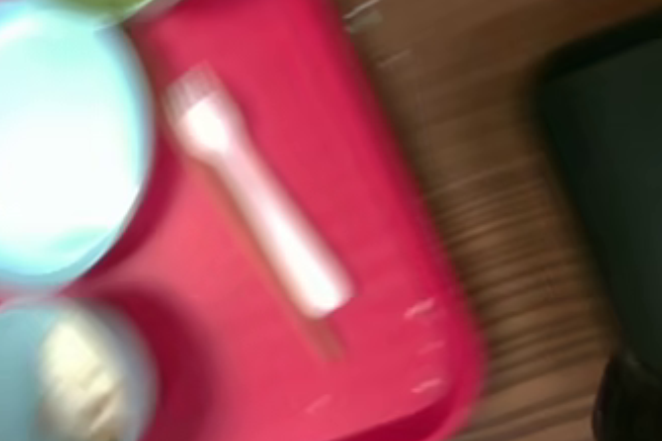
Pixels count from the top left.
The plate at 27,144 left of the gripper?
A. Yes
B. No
A.

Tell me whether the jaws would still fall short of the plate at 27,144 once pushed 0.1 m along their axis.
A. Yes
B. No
A.

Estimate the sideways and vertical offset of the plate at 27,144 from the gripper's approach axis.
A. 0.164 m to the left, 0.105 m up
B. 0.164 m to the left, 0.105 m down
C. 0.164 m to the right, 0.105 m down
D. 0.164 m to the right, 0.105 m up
B.

